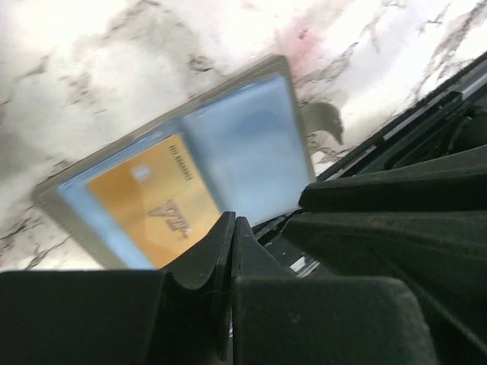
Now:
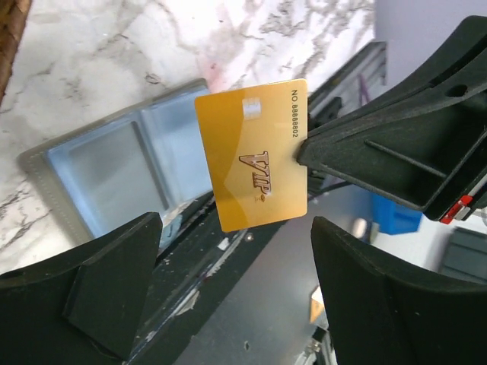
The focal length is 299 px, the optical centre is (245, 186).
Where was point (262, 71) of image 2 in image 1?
[387, 34]
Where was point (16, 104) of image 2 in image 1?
[4, 118]
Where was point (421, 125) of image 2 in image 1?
out of view
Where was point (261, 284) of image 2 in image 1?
hidden
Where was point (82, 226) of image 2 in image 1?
[105, 257]
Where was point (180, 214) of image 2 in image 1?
hidden
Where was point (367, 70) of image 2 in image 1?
out of view
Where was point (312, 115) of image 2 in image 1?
[464, 97]
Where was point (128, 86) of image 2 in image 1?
[163, 78]
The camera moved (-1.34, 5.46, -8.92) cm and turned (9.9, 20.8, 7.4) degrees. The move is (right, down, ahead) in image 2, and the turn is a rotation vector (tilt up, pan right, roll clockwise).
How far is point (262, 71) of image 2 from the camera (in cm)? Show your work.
In image 1: (387, 34)
Lens distortion: small
Without the rotation = (387, 34) rotated by (-9.9, -20.8, -7.4) degrees = (250, 96)
Disparity in y = 96 - 71 = 25 px
Pixels from centre = 96 - 186 = -90 px
Depth = (focal length · move down - pixels from centre · move ahead) / disparity = (299 · 5.46 - (-90) · (-8.92)) / 25 = (1632.54 - 802.8) / 25 = 829.74 / 25 = 33.2 cm
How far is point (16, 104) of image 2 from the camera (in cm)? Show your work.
In image 1: (4, 118)
Lens distortion: small
Without the rotation = (4, 118) rotated by (-9.9, -20.8, -7.4) degrees = (-264, 206)
Disparity in x = -264 - 16 = -280 px
Pixels from centre = -264 - 245 = -509 px
Depth = (focal length · move right - pixels from centre · move ahead) / disparity = (299 · (-1.34) - (-509) · (-8.92)) / (-280) = (-400.66 - 4540.28) / (-280) = -4940.94 / (-280) = 17.6 cm
